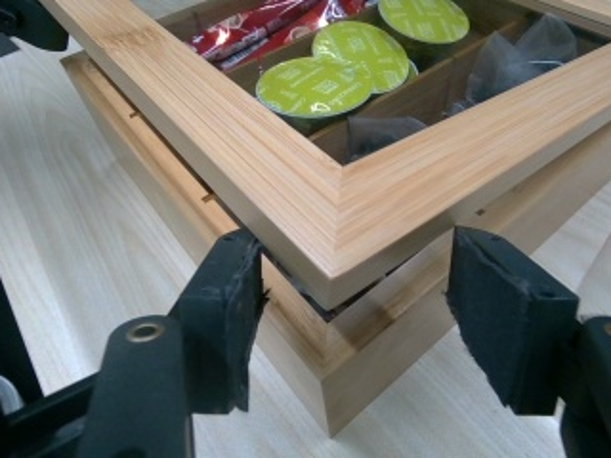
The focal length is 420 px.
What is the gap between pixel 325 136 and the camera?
175 millimetres

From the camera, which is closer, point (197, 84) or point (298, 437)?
point (197, 84)

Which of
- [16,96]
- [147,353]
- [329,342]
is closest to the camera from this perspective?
[147,353]

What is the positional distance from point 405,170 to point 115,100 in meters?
0.159

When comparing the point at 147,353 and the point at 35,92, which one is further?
the point at 35,92

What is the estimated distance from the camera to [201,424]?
178 millimetres

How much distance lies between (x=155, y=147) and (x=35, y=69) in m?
0.284

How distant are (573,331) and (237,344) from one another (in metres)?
0.058

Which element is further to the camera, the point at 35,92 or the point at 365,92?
the point at 35,92

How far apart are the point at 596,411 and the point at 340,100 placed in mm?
145

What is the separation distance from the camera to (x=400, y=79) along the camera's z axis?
21.6cm

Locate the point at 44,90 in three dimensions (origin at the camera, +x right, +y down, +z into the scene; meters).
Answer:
(-0.216, -0.115, 0.349)

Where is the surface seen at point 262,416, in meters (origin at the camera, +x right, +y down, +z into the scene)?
(-0.018, 0.080, 0.178)

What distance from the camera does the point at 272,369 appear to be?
0.621 ft

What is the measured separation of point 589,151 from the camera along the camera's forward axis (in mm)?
166

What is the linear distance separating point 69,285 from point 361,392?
169 millimetres

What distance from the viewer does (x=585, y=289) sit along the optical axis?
0.412 feet

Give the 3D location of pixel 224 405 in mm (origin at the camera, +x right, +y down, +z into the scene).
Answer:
(-14, 31, 74)

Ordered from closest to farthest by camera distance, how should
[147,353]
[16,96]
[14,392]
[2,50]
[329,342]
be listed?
1. [147,353]
2. [329,342]
3. [14,392]
4. [16,96]
5. [2,50]

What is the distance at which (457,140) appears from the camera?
115 mm

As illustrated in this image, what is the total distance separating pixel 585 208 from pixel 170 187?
22.5 cm

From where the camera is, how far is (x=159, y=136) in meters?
0.185

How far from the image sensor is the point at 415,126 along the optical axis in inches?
7.11
